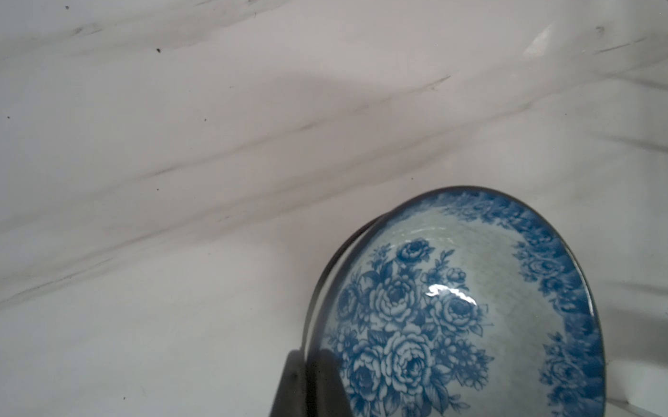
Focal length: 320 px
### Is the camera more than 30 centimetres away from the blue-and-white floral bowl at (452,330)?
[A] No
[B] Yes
A

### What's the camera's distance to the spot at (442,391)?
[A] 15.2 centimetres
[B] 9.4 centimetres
A

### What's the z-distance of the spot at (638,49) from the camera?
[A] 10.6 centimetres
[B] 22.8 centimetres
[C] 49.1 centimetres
B

